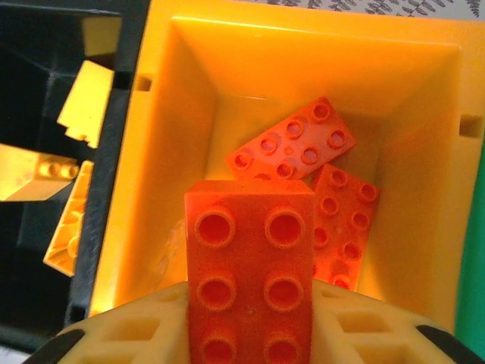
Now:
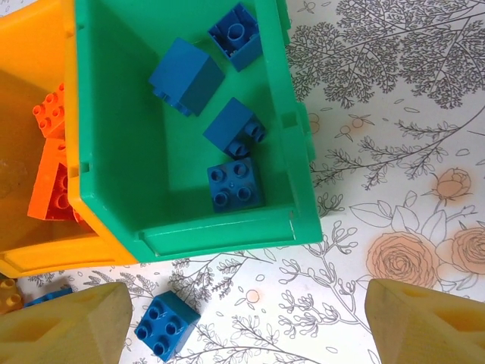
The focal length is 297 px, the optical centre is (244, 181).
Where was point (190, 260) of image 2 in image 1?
out of view
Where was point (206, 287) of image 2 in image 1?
out of view
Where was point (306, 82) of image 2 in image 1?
out of view
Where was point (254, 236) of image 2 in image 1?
out of view
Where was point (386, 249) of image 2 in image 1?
out of view
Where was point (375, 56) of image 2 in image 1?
out of view
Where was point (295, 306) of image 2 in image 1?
out of view
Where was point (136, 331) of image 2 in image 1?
out of view
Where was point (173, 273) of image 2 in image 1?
out of view
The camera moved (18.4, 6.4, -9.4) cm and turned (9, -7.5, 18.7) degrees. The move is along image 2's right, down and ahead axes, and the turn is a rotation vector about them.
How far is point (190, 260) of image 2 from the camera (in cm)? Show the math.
Match in image 1: out of view, so can't triangulate
Depth ≈ 22.1 cm
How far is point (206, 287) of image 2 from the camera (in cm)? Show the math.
Match in image 1: out of view, so can't triangulate
Depth ≈ 21.4 cm
